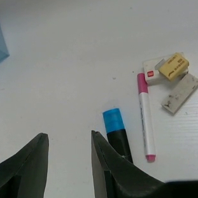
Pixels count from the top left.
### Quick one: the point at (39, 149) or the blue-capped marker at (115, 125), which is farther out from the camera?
The blue-capped marker at (115, 125)

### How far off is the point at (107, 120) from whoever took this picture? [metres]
0.359 metres

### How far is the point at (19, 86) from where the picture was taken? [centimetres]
46.4 centimetres

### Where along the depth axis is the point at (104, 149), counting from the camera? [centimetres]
11.1 centimetres

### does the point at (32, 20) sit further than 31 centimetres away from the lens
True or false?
True

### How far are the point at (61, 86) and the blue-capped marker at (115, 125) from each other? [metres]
0.129 metres

